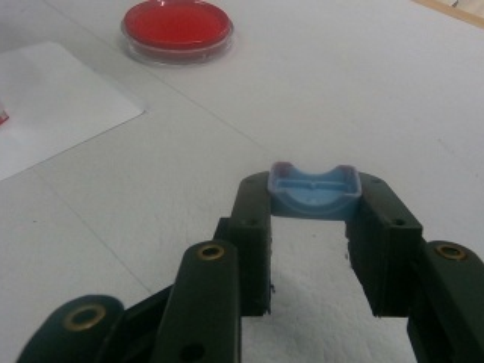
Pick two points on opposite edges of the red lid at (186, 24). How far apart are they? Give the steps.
Physical size ≈ 7.4 cm
Edge pixels: (124, 24), (230, 24)
Apparent size = 230 - 124 = 106 px
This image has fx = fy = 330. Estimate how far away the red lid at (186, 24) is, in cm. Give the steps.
Depth = focal length · physical size / apparent size = 330 · 7.4 / 106 = 23.0 cm
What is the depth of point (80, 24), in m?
0.25
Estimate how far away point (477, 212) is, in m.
0.17
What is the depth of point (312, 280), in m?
0.14
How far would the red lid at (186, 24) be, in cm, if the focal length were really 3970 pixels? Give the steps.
Depth = focal length · physical size / apparent size = 3970 · 7.4 / 106 = 277.2 cm
